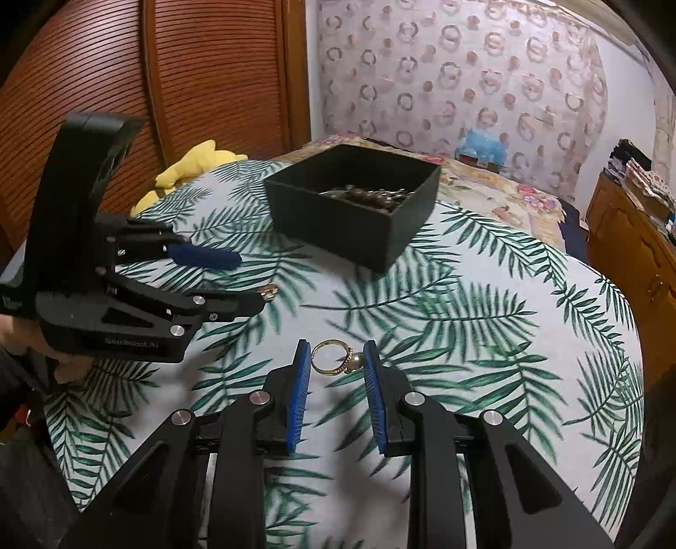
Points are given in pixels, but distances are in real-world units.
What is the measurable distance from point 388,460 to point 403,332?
0.085m

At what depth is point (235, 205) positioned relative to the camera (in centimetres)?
30.5

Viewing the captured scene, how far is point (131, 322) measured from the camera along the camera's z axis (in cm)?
9.2

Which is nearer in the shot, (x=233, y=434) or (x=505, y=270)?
(x=233, y=434)

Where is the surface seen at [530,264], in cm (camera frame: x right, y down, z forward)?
(19.4, -2.1, 20.9)

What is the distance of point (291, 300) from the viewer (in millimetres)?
192

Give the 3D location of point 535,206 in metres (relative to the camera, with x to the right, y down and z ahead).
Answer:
(0.909, -0.358, 0.893)

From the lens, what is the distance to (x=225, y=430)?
0.202 ft

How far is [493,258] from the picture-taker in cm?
21.5

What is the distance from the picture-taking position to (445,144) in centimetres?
166.4

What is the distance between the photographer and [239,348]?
165 millimetres

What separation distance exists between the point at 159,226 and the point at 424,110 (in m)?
2.055

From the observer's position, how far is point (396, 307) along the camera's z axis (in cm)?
18.4

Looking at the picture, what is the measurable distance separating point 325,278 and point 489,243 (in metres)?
0.171

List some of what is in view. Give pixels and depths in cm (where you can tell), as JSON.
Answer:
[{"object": "earring", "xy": [268, 291]}, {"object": "yellow plush toy", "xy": [190, 167], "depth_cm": 59.6}, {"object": "pearl", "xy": [335, 358]}]

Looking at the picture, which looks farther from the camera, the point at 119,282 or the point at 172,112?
the point at 172,112

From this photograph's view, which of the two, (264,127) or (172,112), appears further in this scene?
(264,127)

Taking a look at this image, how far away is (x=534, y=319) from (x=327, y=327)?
0.545ft
